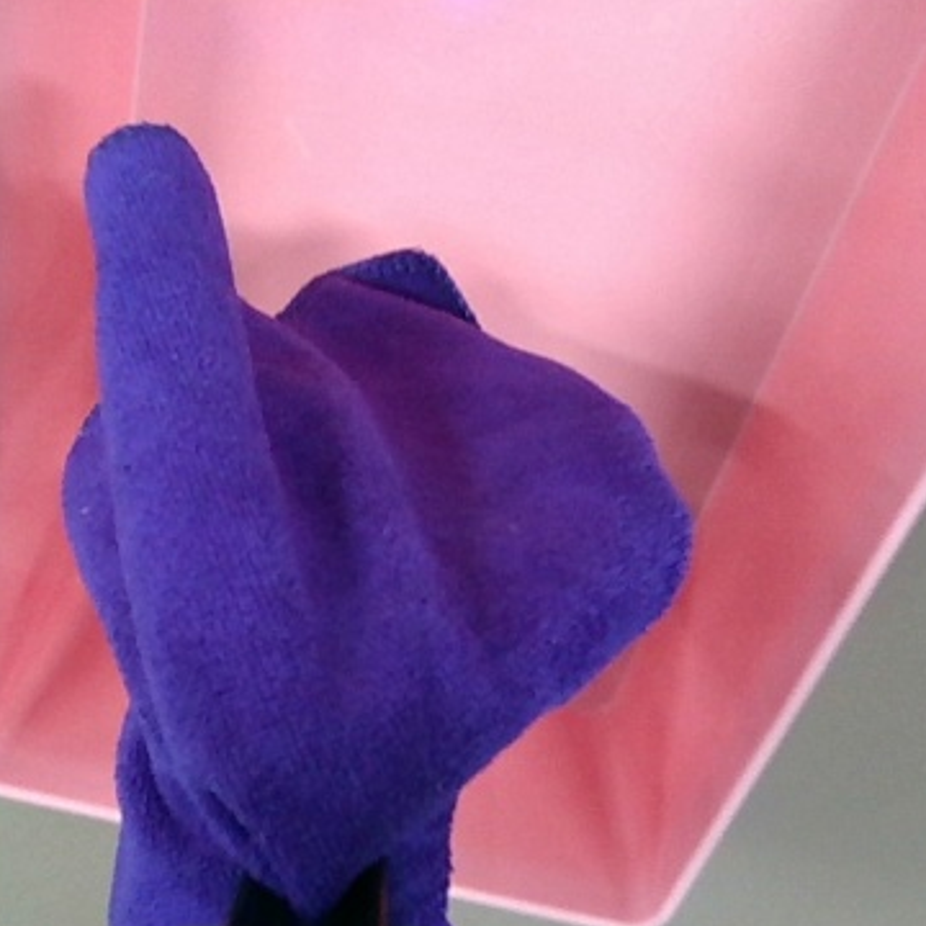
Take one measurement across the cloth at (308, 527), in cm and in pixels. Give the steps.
Real size ~ 9.3 cm
Endpoints: (73, 547), (678, 498)
Size in pixels = sqrt((678 - 73)**2 + (547 - 498)**2) = 607 px
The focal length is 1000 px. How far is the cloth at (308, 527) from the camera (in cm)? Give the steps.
Distance from the camera = focal length * real size / size in pixels = 1000 * 9.3 / 607 = 15.3 cm
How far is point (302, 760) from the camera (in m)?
0.13
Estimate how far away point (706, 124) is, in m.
0.30
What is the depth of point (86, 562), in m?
0.15
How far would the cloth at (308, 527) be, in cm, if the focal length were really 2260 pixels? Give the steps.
Distance from the camera = focal length * real size / size in pixels = 2260 * 9.3 / 607 = 34.6 cm
